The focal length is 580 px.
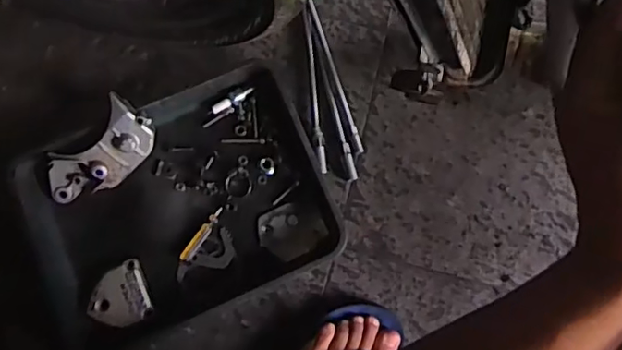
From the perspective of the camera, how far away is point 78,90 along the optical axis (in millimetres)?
791

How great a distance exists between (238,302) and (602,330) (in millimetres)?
505

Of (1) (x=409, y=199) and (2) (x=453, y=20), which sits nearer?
(2) (x=453, y=20)

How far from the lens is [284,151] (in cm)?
75.0

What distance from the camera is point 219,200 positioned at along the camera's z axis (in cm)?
75.0

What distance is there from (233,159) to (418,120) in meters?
0.25

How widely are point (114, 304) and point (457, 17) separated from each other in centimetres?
60.7

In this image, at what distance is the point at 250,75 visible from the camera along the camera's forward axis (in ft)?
2.46

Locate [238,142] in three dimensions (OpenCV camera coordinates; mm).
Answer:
(-94, -44, 753)

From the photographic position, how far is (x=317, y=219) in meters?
0.77

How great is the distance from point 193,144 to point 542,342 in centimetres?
54.0

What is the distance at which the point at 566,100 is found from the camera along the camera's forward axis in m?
0.29

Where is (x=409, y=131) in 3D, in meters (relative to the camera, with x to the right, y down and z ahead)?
(0.131, -0.059, 0.767)

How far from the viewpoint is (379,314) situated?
0.72 metres

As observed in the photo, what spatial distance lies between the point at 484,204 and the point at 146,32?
50.3 centimetres

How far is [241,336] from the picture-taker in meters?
0.75

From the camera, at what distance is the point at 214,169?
752mm

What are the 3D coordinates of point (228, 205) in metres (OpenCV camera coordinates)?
(-0.105, 0.037, 0.745)

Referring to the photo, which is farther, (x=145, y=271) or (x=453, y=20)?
(x=145, y=271)

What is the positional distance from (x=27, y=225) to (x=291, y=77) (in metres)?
0.38
